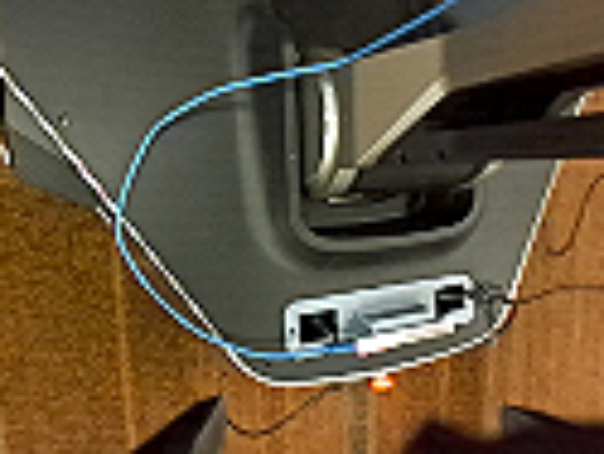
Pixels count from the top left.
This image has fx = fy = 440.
**Question:** From where this photo was taken, how far away is pixel [7, 301]? Tell me briefly.
**Answer:** From where the picture was taken, pixel [7, 301] is about 0.620 meters away.

**Question:** Find the depth of pixel [176, 190]. Tell me briefly.
**Answer:** Seen from the camera, pixel [176, 190] lies at a depth of 0.370 meters.

**Question:** How far do you reckon pixel [582, 350] is from pixel [408, 229]? Tell me briefly.
**Answer:** The 3D distance between pixel [582, 350] and pixel [408, 229] comes to 0.897 meters.

**Question:** Pixel [369, 398] vs pixel [408, 229]: is the first one nearer the camera?
**Answer:** Nope

**Question:** depth of pixel [582, 350]
Tell me briefly.
**Answer:** Along the camera's viewing axis, pixel [582, 350] is 1.077 meters out.

**Question:** How far off is pixel [437, 326] from pixel [176, 190]? Tell me briefly.
**Answer:** The estimated distance from pixel [437, 326] to pixel [176, 190] is 0.294 meters.

**Question:** What depth does the camera see pixel [437, 326] at? Tell me briefly.
**Answer:** The camera sees pixel [437, 326] at a depth of 0.458 meters.

